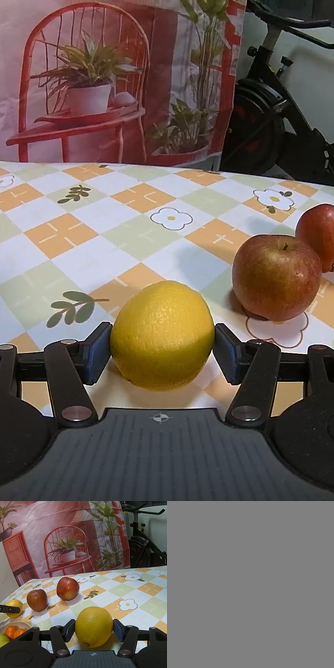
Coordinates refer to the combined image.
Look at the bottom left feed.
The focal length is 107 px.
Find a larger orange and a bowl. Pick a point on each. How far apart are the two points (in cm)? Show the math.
Larger orange: pixel (94, 627), depth ≈ 11.5 cm
Bowl: pixel (22, 624), depth ≈ 19.9 cm
Offset in the image plane ≈ 16.4 cm
Depth offset = 19.9 - 11.5 = 8.4 cm
Straight-line distance = sqrt(offset in the image plane^2 + depth offset^2) = sqrt(16.4^2 + 8.4^2) = 18.4 cm
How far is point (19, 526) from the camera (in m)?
0.581
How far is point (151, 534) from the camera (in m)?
1.107
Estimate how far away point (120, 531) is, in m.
1.015
